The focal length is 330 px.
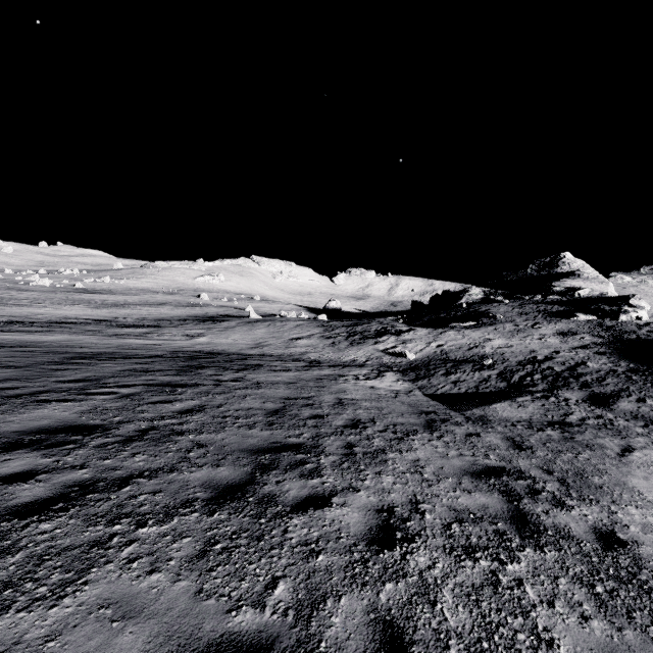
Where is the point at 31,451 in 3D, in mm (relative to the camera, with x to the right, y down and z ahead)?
(-4785, 2025, 5289)

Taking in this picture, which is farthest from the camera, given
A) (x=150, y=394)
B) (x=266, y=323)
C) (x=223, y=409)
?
(x=266, y=323)

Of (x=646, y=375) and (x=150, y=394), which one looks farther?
(x=646, y=375)

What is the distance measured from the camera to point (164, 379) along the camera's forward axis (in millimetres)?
11180

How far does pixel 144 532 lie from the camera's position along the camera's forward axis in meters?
3.60

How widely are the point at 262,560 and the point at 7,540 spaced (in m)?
2.59

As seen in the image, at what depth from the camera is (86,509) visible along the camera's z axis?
391 cm

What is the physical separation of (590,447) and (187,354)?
17.5 meters

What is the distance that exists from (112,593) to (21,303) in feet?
151

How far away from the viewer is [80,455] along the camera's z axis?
5.29 m

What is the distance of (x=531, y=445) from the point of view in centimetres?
830

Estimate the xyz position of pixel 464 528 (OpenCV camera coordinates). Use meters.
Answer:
(1.82, 2.66, 4.31)

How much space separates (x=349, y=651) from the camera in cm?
250

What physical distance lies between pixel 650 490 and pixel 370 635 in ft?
22.9

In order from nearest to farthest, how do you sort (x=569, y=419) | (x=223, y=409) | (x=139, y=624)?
(x=139, y=624) → (x=223, y=409) → (x=569, y=419)

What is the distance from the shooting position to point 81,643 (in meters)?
2.38

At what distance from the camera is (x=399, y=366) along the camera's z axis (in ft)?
67.2

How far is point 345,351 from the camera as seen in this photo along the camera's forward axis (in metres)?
23.2

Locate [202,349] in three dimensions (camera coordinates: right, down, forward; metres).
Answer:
(-7.92, 1.47, 20.86)

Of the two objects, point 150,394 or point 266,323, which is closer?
point 150,394

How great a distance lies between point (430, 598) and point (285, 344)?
22.3 meters

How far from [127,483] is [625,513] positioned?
7.76 metres

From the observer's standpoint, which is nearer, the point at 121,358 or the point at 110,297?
the point at 121,358
